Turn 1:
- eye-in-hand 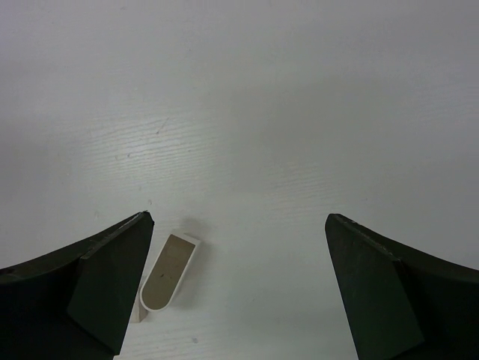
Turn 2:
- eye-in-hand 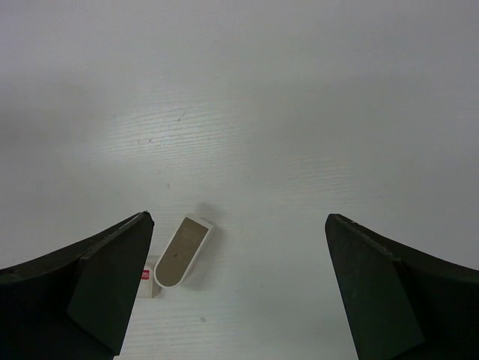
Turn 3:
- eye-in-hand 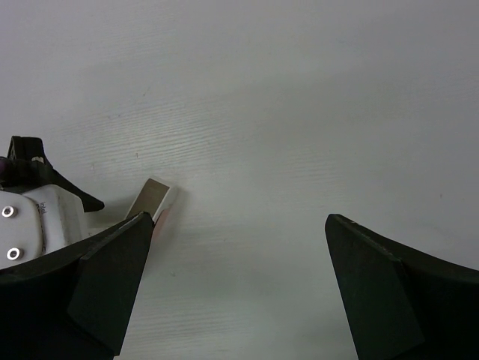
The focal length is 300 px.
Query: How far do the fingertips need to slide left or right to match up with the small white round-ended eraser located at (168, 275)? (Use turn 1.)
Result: left: 0.055 m
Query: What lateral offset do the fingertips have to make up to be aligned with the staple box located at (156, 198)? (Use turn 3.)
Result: left: 0.075 m
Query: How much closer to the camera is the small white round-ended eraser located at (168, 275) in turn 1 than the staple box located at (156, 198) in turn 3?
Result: 0.041 m
